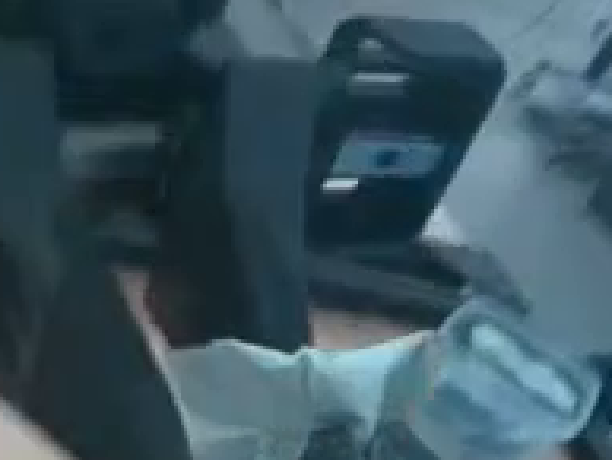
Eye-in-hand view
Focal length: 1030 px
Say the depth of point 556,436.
That's 50.5 cm.
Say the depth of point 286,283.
That's 17.4 cm.
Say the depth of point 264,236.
That's 17.8 cm.
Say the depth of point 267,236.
That's 17.8 cm.
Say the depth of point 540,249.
That's 309.0 cm.
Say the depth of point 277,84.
That's 19.9 cm.
